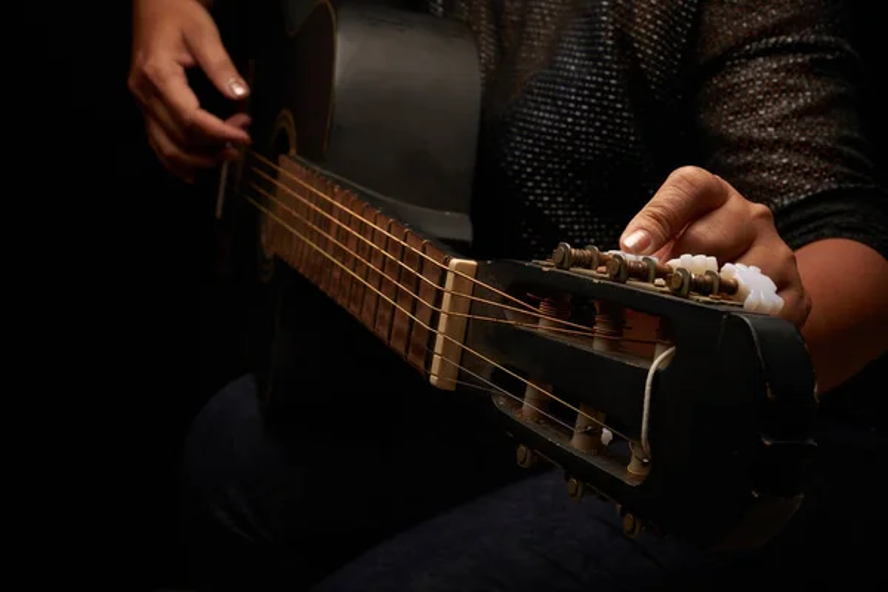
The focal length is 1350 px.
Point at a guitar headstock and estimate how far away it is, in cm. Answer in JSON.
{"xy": [651, 385], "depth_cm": 47.5}
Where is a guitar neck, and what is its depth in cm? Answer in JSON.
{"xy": [366, 261], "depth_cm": 66.3}
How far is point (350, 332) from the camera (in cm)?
86.6
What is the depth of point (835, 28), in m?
0.76
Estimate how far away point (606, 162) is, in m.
0.83
